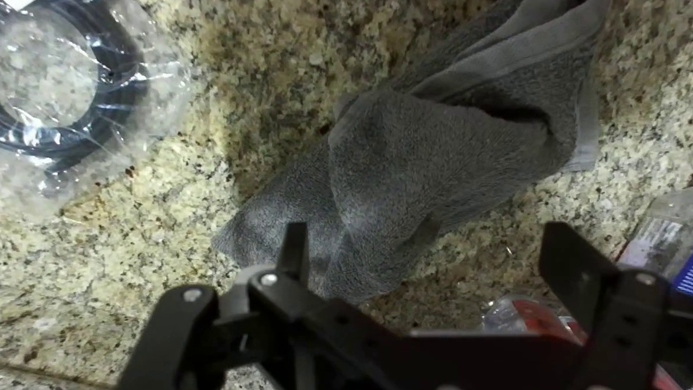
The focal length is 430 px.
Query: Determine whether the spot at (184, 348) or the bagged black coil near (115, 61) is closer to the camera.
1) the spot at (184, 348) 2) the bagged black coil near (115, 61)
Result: 1)
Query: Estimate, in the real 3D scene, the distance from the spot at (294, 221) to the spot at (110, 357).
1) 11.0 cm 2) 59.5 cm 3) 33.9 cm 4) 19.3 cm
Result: 4)
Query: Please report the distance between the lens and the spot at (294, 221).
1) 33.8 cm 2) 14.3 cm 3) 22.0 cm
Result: 1)
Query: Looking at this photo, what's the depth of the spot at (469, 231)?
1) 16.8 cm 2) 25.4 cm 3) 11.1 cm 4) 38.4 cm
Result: 4)
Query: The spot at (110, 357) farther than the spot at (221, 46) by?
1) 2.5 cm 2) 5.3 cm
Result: 2)
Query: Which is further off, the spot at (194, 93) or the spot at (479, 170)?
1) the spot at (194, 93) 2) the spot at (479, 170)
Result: 1)
